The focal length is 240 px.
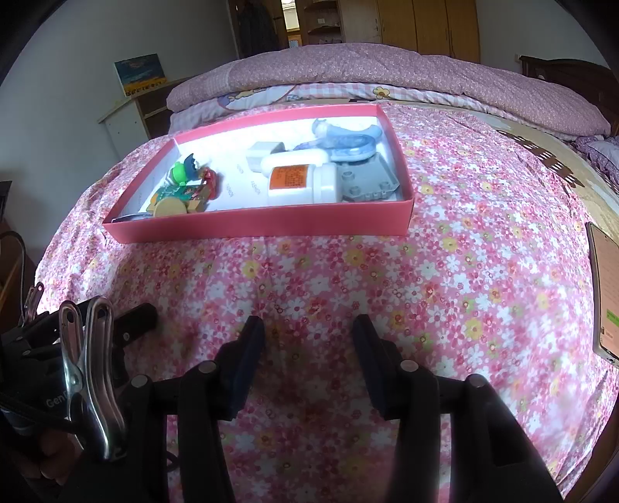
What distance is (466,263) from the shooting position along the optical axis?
134 mm

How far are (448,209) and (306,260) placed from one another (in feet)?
0.39

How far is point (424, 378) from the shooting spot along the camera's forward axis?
6.7 cm

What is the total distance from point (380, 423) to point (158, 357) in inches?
5.47

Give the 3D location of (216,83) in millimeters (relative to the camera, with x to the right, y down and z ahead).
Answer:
(-311, -591, 590)

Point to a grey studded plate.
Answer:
(368, 184)

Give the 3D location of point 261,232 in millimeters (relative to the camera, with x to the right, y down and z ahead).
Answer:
(-34, -19, 164)

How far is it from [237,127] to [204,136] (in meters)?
0.05

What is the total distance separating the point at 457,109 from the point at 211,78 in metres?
0.81

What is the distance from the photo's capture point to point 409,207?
0.13 meters

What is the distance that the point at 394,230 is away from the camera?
0.15m

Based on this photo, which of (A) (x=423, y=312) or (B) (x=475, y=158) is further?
(B) (x=475, y=158)

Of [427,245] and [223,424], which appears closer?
[223,424]

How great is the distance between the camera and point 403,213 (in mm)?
134

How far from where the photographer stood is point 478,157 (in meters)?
0.20

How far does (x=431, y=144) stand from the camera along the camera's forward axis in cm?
21.6

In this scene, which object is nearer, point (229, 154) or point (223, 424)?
point (223, 424)

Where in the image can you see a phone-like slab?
(606,294)

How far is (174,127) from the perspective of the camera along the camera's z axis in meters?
0.71

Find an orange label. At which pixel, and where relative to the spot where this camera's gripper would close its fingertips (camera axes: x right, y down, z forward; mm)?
(298, 184), offset (-8, -82, 8)
